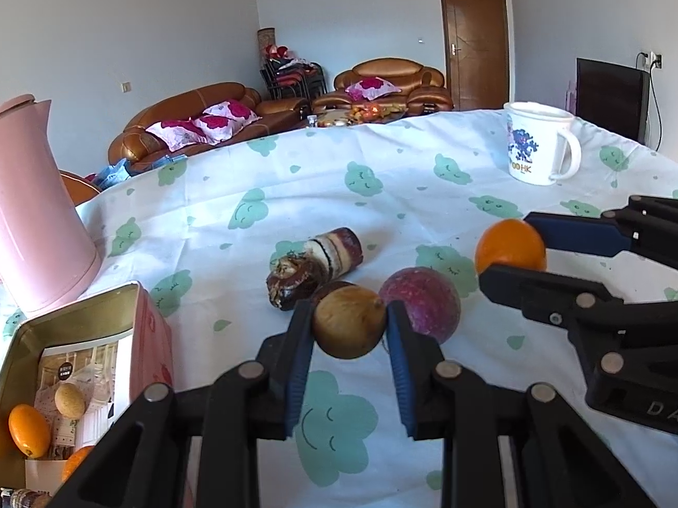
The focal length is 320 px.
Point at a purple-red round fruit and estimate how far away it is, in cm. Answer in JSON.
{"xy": [423, 303], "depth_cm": 16.3}
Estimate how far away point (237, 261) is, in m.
0.28
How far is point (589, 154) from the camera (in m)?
0.37
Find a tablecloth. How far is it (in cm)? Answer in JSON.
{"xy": [234, 238], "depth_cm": 32.0}
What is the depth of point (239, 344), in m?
0.20
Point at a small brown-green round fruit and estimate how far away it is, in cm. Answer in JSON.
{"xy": [348, 321], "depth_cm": 10.3}
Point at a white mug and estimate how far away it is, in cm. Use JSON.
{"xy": [540, 145], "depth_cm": 33.1}
